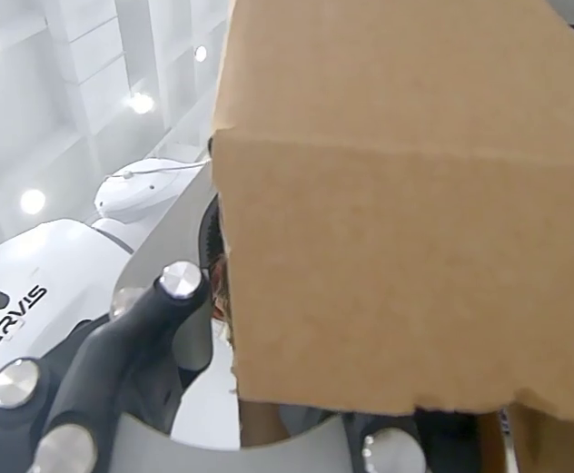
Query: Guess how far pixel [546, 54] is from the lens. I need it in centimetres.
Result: Approximately 8.1 cm.
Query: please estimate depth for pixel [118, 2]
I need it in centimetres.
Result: Approximately 427.7 cm.
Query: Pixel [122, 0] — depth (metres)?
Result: Approximately 4.263 m.
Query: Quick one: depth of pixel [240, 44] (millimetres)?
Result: Approximately 78 mm.
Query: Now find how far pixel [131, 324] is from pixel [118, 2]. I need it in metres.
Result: Approximately 5.265 m.
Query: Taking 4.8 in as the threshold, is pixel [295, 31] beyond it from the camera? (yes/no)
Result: No.
